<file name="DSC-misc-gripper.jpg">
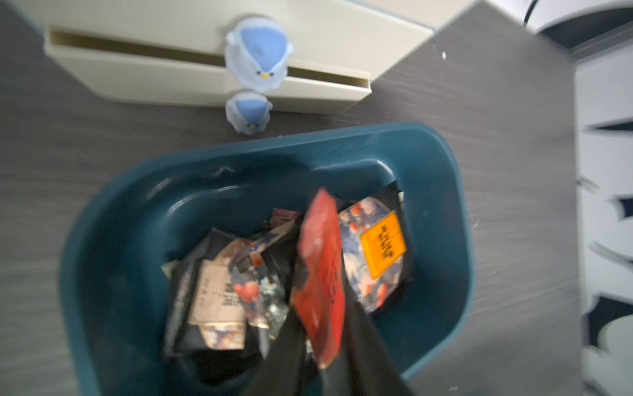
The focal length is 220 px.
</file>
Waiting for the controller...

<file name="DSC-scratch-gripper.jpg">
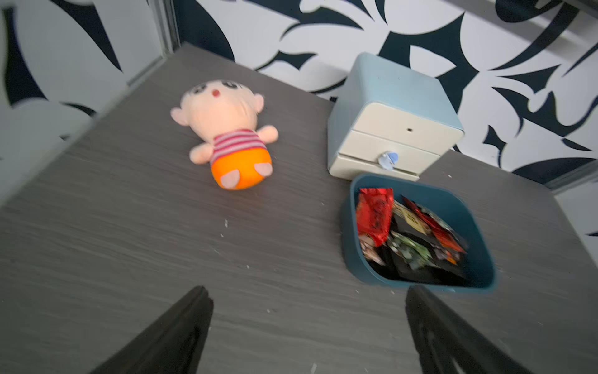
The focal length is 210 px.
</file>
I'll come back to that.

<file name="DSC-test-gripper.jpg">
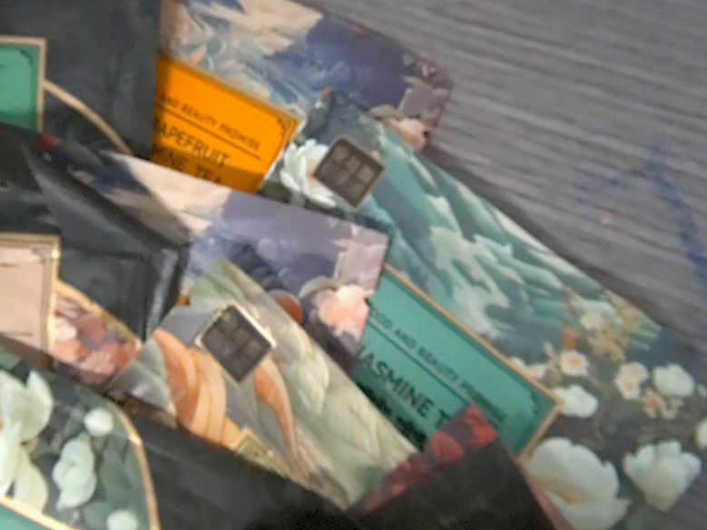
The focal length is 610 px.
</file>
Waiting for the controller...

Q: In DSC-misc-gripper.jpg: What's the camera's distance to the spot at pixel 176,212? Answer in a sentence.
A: The spot at pixel 176,212 appears at a camera distance of 15 cm.
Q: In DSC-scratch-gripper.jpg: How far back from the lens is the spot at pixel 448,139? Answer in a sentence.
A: From where the picture was taken, the spot at pixel 448,139 is about 34 cm away.
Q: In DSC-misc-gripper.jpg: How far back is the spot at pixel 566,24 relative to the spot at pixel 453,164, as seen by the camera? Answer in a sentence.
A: Compared with the spot at pixel 453,164, the spot at pixel 566,24 is farther from the lens by 22 cm.
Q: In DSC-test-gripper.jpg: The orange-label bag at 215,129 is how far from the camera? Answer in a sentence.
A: The distance from the camera to the orange-label bag at 215,129 is 10 cm.
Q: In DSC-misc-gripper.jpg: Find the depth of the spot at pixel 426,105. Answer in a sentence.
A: The estimated depth of the spot at pixel 426,105 from the camera is 27 cm.
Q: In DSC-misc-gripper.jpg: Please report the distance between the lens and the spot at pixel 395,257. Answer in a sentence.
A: Relative to the camera, the spot at pixel 395,257 sits at a depth of 19 cm.
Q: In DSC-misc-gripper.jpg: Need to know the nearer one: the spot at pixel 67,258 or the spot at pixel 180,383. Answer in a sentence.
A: In the depth comparison of the spot at pixel 67,258 and the spot at pixel 180,383, the closer one is the spot at pixel 67,258.
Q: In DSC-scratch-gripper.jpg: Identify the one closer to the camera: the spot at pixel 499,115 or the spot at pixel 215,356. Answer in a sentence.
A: Of the spot at pixel 499,115 and the spot at pixel 215,356, the lower depth value goes to the spot at pixel 215,356.
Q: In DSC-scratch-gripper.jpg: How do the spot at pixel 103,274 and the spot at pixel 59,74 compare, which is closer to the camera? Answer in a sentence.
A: Comparing the spot at pixel 103,274 and the spot at pixel 59,74, the smaller distance from the camera belongs to the spot at pixel 103,274.
